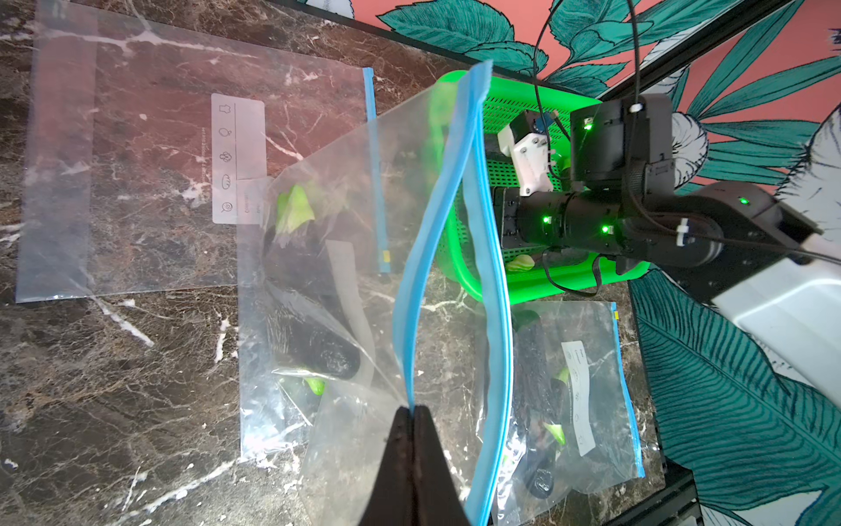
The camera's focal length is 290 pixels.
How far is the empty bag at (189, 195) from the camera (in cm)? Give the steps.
True size ≈ 27.0 cm
Edges: (183, 287), (202, 33)
Apparent size = sqrt((202 - 183)^2 + (287 - 33)^2) = 255 px
Depth = focal length * true size / apparent size = 290 * 27.0 / 255 = 30.7 cm
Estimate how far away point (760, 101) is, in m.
0.49
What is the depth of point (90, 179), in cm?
27.3
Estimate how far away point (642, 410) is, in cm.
54.4
